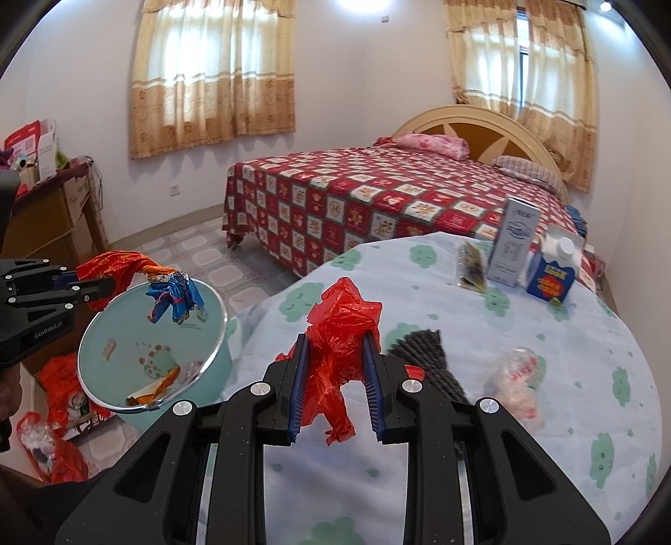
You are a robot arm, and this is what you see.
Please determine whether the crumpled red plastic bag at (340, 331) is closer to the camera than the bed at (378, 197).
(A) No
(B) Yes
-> B
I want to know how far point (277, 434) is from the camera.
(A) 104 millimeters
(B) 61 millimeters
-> B
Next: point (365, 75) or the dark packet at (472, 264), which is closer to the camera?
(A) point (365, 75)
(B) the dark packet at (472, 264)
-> B
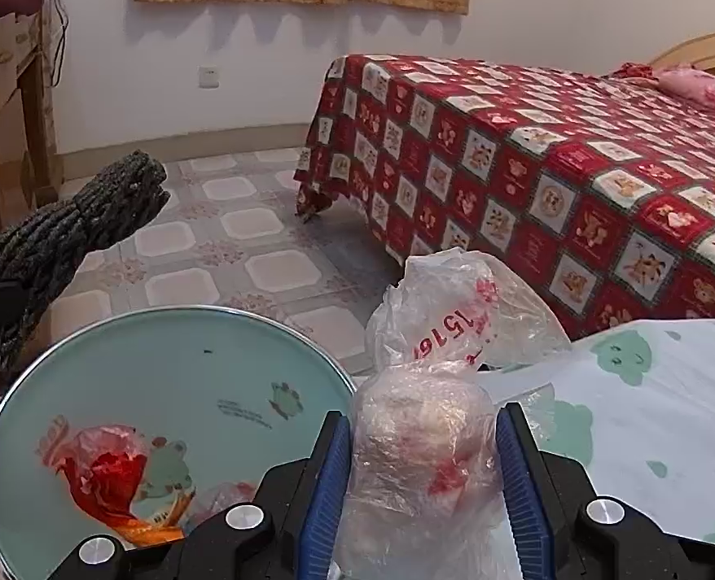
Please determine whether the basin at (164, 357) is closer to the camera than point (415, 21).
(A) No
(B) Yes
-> B
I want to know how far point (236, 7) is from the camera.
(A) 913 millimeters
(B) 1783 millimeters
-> B
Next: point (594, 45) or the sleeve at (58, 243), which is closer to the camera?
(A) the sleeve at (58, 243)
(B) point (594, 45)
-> A
